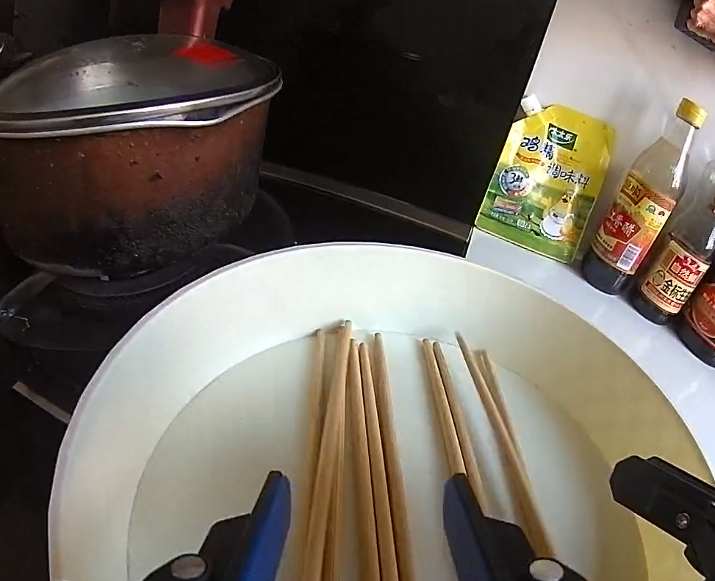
Comparing the spot at pixel (479, 524) and the spot at pixel (392, 258), the more distant object is the spot at pixel (392, 258).
In camera coordinates, the spot at pixel (87, 217) has a depth of eight inches.
The estimated depth of the spot at pixel (375, 367) from the camera is ten inches.
As far as I can tell, the spot at pixel (232, 185) is ten inches from the camera.
From the lens, the spot at pixel (415, 305) is about eleven inches away.
